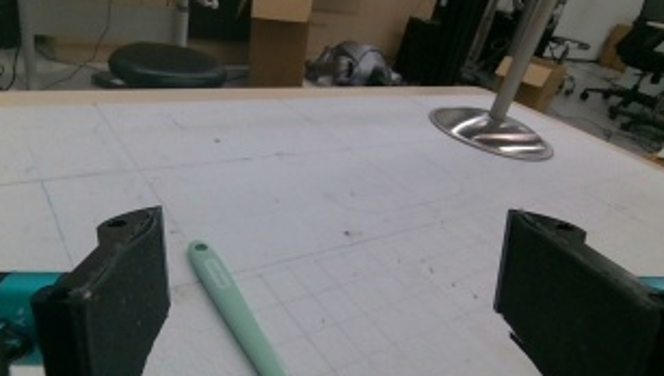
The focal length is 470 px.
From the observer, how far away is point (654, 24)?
387.7 cm

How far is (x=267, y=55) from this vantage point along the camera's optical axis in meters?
2.462

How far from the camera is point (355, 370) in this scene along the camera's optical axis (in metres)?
0.220

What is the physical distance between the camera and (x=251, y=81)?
8.339 ft

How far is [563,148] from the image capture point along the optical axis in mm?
613

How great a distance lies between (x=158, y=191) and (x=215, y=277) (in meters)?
0.102

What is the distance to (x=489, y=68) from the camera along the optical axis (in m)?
4.383

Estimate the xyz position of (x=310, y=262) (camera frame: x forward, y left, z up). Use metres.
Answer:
(0.285, 0.014, -0.046)

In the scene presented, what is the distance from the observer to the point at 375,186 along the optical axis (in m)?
0.396

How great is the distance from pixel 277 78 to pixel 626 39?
3225 millimetres

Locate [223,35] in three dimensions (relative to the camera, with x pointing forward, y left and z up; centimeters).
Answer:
(282.6, 65.6, 91.6)

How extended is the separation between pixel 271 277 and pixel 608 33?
5.477 meters

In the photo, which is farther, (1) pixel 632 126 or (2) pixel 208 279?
(1) pixel 632 126

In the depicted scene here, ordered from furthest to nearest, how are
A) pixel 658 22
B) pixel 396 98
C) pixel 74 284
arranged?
pixel 658 22, pixel 396 98, pixel 74 284

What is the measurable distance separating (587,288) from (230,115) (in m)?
0.420

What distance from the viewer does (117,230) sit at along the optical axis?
0.272 feet

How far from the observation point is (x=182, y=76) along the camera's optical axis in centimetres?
120.5

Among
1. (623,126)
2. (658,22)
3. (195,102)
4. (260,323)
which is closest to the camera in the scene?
(260,323)

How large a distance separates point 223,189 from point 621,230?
34.6 centimetres

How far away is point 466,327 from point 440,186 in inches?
7.03

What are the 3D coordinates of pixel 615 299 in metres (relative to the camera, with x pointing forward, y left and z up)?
(0.073, -0.042, -0.017)

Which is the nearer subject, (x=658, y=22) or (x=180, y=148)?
(x=180, y=148)

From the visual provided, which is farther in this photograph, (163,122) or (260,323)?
(163,122)
